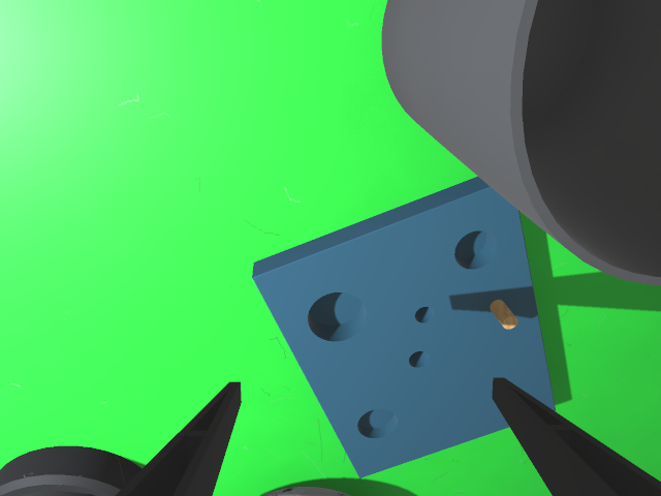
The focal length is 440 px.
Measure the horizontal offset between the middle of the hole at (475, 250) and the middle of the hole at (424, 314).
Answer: 1.5 inches
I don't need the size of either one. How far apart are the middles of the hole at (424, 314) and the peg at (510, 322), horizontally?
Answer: 1.3 inches
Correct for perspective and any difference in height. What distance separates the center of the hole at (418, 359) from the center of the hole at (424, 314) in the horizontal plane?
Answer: 1.0 inches
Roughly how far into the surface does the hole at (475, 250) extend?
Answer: 0.4 inches
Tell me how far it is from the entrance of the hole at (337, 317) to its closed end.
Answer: 0.5 inches
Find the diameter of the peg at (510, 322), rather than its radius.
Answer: 0.3 inches
